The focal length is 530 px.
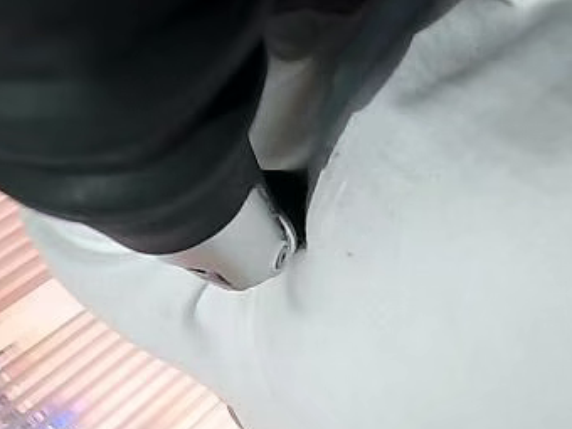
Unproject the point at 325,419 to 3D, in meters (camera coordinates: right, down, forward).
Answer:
(0.008, 0.043, 0.107)

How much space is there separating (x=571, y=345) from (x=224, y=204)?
2.18 inches

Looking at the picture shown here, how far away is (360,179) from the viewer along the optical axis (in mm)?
89

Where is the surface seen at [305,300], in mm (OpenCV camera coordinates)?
(4, 17, 101)

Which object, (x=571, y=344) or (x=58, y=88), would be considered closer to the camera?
(x=58, y=88)

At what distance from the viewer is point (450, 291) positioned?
0.081 m

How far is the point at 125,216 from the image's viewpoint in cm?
7.0

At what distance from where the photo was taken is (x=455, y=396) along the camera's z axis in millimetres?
85

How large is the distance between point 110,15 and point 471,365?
69 mm

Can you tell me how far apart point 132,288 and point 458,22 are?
0.292ft

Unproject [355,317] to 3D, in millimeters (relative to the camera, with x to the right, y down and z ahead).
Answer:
(12, 18, 93)

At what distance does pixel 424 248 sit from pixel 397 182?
0.037 feet

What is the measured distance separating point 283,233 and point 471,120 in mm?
38

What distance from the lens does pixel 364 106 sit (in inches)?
3.56

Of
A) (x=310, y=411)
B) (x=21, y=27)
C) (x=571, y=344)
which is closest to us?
(x=21, y=27)

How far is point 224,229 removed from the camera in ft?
0.279

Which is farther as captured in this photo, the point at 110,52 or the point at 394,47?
the point at 394,47

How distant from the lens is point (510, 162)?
0.078 metres

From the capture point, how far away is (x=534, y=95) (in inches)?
3.12

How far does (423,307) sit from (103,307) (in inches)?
3.41

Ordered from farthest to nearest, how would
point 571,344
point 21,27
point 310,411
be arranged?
1. point 310,411
2. point 571,344
3. point 21,27

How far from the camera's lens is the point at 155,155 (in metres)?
0.065
